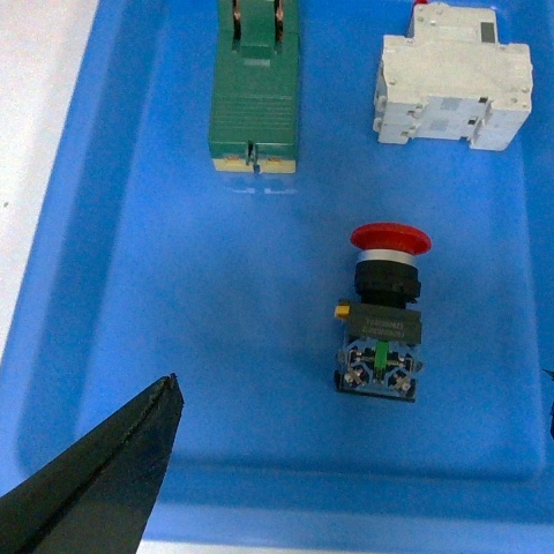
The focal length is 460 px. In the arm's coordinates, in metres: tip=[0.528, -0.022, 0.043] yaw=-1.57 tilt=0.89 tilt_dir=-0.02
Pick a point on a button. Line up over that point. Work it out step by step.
Button: pixel (383, 322)
Where the gripper would land: (326, 422)
Offset right in the image ~ 0.021 m
Offset up in the image ~ 0.039 m
Image right, in the arm's axes = (cos(yaw), sin(yaw)) = (cos(-1.57), sin(-1.57)) = (0.001, -1.000)
Image up, in the arm's axes = (-sin(yaw), cos(yaw)) = (1.000, 0.001)
Move = offset right * image right + offset up * image up = 0.021 * (0.001, -1.000) + 0.039 * (1.000, 0.001) = (0.039, -0.021) m
Target = tip + move = (0.528, -0.022) + (0.039, -0.021) = (0.567, -0.043) m
Distance to move = sqrt(0.039**2 + (-0.021)**2) = 0.044 m
Lined up before the move (within 0.02 m)? 0.044 >= 0.02, so no
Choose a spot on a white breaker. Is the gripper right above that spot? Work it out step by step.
White breaker: pixel (453, 91)
Where the gripper would land: (326, 422)
Offset right in the image ~ 0.057 m
Offset up in the image ~ 0.155 m
Image right, in the arm's axes = (cos(yaw), sin(yaw)) = (cos(-1.57), sin(-1.57)) = (0.001, -1.000)
Image up, in the arm's axes = (-sin(yaw), cos(yaw)) = (1.000, 0.001)
Move = offset right * image right + offset up * image up = 0.057 * (0.001, -1.000) + 0.155 * (1.000, 0.001) = (0.155, -0.057) m
Target = tip + move = (0.528, -0.022) + (0.155, -0.057) = (0.683, -0.079) m
Distance to move = sqrt(0.155**2 + (-0.057)**2) = 0.165 m
Lined up (within 0.02 m)? 0.165 >= 0.02, so no
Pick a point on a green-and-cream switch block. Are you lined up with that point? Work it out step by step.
Green-and-cream switch block: pixel (254, 98)
Where the gripper would land: (326, 422)
Offset right in the image ~ -0.041 m
Offset up in the image ~ 0.152 m
Image right, in the arm's axes = (cos(yaw), sin(yaw)) = (cos(-1.57), sin(-1.57)) = (0.001, -1.000)
Image up, in the arm's axes = (-sin(yaw), cos(yaw)) = (1.000, 0.001)
Move = offset right * image right + offset up * image up = -0.041 * (0.001, -1.000) + 0.152 * (1.000, 0.001) = (0.152, 0.041) m
Target = tip + move = (0.528, -0.022) + (0.152, 0.041) = (0.680, 0.019) m
Distance to move = sqrt(0.152**2 + 0.041**2) = 0.157 m
Lined up (within 0.02 m)? 0.157 >= 0.02, so no
